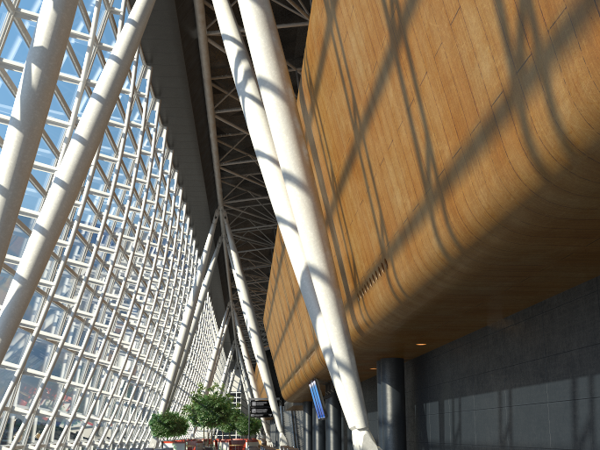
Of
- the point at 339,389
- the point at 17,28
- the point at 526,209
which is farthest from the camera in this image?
the point at 17,28

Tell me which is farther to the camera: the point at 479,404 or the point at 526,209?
the point at 479,404

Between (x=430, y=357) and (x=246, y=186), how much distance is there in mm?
35122

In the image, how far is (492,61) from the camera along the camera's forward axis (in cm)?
582

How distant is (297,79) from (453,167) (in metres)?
27.6

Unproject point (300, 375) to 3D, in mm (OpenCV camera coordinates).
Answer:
(16, 5451, 27799)

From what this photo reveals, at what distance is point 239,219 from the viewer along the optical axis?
57.3 meters

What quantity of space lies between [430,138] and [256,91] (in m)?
10.8

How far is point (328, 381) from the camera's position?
81.0 feet

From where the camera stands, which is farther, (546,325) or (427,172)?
(546,325)

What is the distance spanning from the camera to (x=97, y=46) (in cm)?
2179

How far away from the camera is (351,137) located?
1102 centimetres

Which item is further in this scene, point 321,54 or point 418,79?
point 321,54

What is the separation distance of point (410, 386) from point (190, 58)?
50.1ft

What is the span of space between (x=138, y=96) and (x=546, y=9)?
24008 millimetres

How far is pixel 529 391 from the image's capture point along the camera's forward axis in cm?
1021

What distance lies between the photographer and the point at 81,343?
28283 millimetres

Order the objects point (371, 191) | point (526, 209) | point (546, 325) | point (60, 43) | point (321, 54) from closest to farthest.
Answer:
point (526, 209) → point (546, 325) → point (371, 191) → point (321, 54) → point (60, 43)

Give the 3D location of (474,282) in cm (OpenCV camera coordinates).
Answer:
(197, 66, 868)

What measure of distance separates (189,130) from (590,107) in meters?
29.6

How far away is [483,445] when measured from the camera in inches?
478

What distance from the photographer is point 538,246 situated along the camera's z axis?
22.9 feet

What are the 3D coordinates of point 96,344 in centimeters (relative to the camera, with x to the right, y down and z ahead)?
(-809, 477, 3089)
